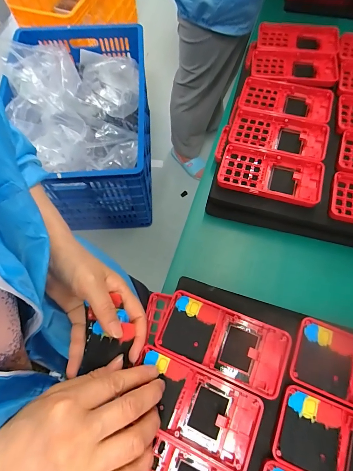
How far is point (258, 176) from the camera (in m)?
0.347
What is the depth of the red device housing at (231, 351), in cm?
27.7
